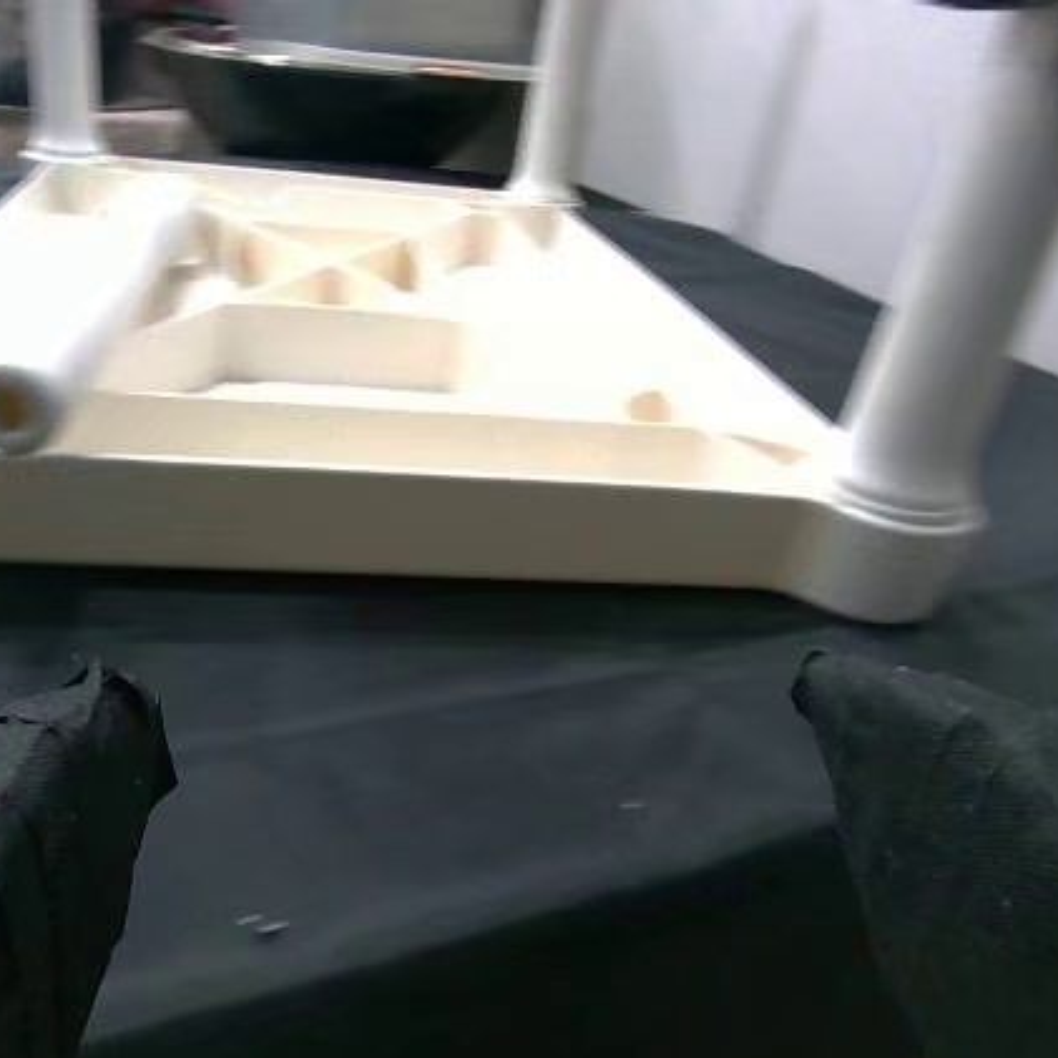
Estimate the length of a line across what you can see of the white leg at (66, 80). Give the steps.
True span ≈ 3.8 cm
Opposite edges: (31, 80), (96, 80)
Apparent span = 96 - 31 = 65 px
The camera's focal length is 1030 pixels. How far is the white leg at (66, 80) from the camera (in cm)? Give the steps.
Depth = focal length × true span / apparent span = 1030 × 3.8 / 65 = 60.2 cm
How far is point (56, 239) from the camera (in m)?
0.524
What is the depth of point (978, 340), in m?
0.274
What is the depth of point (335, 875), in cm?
19.2
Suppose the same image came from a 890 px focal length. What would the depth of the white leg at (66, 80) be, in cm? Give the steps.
Depth = focal length × true span / apparent span = 890 × 3.8 / 65 = 52.0 cm
